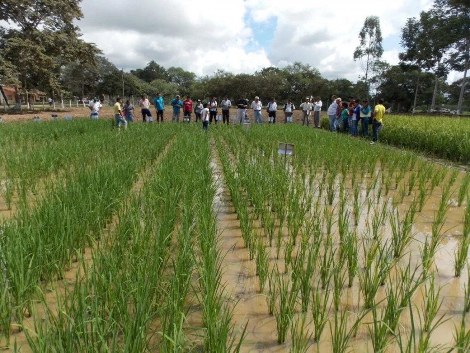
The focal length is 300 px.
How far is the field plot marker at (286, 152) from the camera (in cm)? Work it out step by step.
Opposite edges: (285, 142), (285, 163)
Real span across the view ~ 26.9 cm
Span in the image = 163 - 142 = 21 px
Depth = focal length * real span / span in the image = 300 * 26.9 / 21 = 384.3 cm
